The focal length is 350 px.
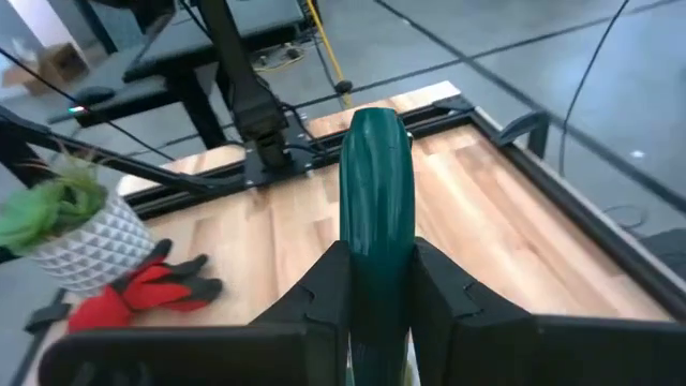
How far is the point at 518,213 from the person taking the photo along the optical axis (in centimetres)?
46.9

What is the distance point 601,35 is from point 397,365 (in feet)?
11.082

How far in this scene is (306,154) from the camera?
63.6 centimetres

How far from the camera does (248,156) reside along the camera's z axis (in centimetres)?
67.3

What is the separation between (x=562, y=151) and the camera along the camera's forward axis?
175.4 cm

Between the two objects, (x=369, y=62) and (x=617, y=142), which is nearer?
(x=617, y=142)

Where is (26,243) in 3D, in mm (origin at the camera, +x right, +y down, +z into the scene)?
(-389, 61, 426)

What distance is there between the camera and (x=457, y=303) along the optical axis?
65mm

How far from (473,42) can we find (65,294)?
10.612 feet

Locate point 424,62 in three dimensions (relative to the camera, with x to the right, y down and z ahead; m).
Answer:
(0.698, -1.083, 2.833)

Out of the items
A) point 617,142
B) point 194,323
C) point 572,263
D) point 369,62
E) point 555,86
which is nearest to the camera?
point 572,263

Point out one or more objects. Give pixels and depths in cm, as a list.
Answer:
- dark green handle (374, 232): 9.3 cm

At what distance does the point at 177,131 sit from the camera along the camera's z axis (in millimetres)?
2786

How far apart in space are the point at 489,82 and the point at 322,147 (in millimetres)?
2185

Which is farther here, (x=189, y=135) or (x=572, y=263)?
(x=189, y=135)

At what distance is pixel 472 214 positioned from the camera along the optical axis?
485mm

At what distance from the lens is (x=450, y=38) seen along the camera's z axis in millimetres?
3108

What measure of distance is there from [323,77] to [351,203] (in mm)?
3095
